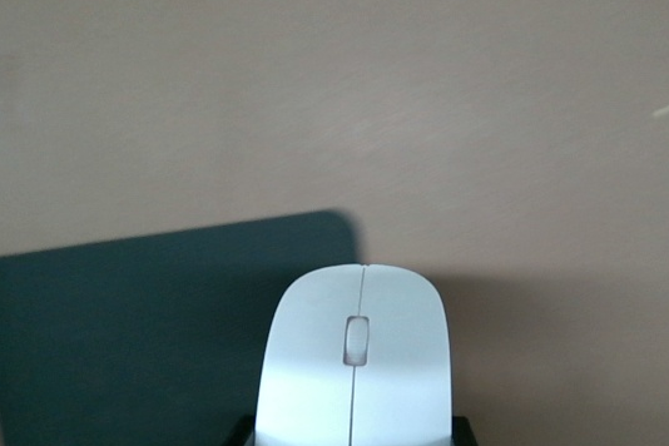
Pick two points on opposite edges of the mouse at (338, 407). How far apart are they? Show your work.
Actual span ≈ 5.6 cm
Endpoints: (257, 407), (450, 409)
Span in the image = √((450 - 257)² + (409 - 407)²) = 193 px
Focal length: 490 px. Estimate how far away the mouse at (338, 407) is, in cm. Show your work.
Distance = focal length · actual span / span in the image = 490 · 5.6 / 193 = 14.2 cm
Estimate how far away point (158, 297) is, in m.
0.195
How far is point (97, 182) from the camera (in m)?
0.194
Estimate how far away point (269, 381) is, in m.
0.143
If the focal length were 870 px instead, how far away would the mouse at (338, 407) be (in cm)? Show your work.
Distance = focal length · actual span / span in the image = 870 · 5.6 / 193 = 25.2 cm
